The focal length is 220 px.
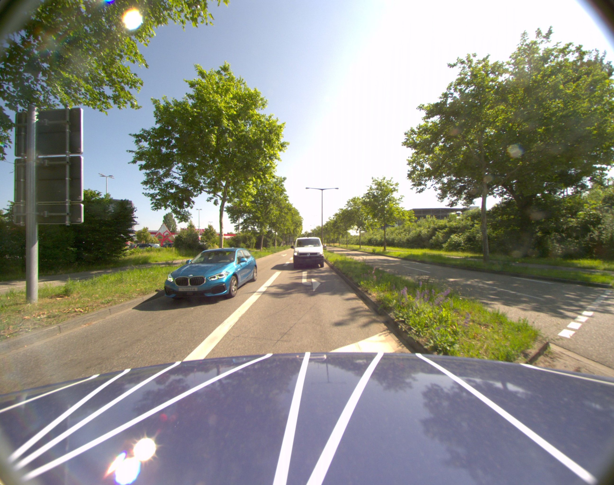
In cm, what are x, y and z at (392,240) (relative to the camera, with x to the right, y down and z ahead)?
(2202, -108, 5641)

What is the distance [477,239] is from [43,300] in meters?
39.2

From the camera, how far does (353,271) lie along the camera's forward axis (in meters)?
10.7

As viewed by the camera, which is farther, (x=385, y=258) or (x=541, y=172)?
(x=385, y=258)

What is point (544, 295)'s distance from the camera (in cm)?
745

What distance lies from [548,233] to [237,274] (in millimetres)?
27782

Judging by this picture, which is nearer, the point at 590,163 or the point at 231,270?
the point at 231,270

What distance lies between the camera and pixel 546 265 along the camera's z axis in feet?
52.4

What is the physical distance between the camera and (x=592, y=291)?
809cm

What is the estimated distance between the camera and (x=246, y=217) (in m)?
30.9

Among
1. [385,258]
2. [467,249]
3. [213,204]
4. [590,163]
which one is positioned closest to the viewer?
[590,163]

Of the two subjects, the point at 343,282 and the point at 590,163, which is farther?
the point at 590,163

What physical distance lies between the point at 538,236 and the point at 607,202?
511 cm

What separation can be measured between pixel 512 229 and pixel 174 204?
30733 mm

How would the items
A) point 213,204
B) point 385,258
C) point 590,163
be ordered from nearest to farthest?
point 590,163, point 213,204, point 385,258

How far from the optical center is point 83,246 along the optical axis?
44.7 ft

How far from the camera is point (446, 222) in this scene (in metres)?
43.2

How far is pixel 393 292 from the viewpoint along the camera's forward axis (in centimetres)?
578

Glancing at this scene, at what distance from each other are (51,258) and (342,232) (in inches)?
2700

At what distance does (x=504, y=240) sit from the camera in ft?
77.1

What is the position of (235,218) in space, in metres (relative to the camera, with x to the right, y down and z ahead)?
(-9.36, -3.31, 27.57)

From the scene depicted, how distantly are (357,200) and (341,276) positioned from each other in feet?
126

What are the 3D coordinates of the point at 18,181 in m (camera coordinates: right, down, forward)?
(-7.33, -1.61, 5.45)
